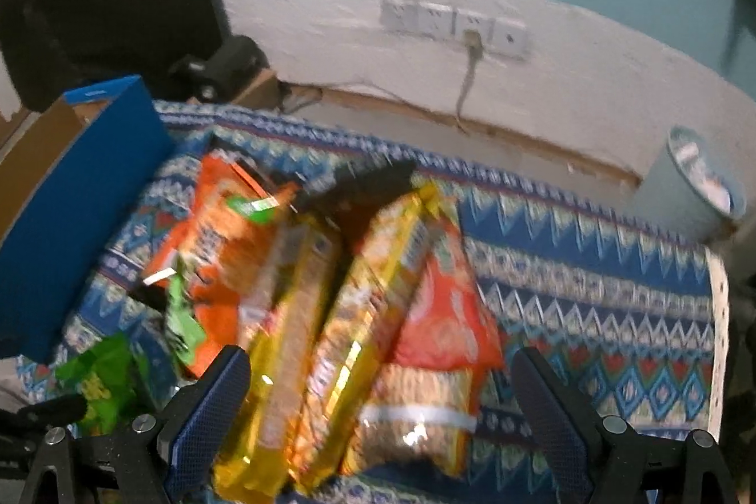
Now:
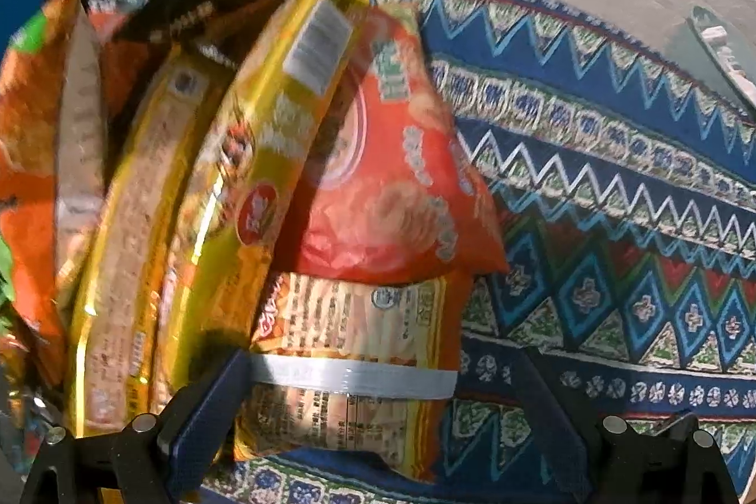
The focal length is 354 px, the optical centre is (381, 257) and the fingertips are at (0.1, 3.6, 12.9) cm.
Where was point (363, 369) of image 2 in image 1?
[432, 410]
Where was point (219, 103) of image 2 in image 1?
[347, 263]
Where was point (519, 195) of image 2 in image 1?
[513, 323]
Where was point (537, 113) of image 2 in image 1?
[526, 271]
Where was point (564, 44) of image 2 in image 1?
[547, 224]
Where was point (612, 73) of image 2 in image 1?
[577, 240]
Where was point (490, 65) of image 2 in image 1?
[499, 242]
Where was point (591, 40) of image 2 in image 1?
[565, 217]
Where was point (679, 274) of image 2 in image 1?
[618, 364]
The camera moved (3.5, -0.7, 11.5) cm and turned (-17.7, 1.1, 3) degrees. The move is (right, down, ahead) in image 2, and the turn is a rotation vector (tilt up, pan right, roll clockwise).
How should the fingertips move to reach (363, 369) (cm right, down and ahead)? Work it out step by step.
Match in image 1: (432, 410)
Lens distortion: too large to triangulate
Depth ~ 9.9 cm
Right of the camera ~ -0.5 cm
Down from the camera ~ 3.3 cm
Offset = (right, down, depth) - fingertips = (-0.5, 3.3, 9.9) - (0.1, 3.6, 12.9) = (-0.6, -0.3, -3.0) cm
Would closing now pinch that exact spot? maybe
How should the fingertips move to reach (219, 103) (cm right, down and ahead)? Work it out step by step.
Match in image 1: (347, 263)
Lens distortion: too large to triangulate
Depth ~ 13.8 cm
Right of the camera ~ -7.4 cm
Down from the camera ~ -7.0 cm
Offset = (right, down, depth) - fingertips = (-7.4, -7.0, 13.8) - (0.1, 3.6, 12.9) = (-7.5, -10.6, 0.9) cm
Would closing now pinch that exact spot? no
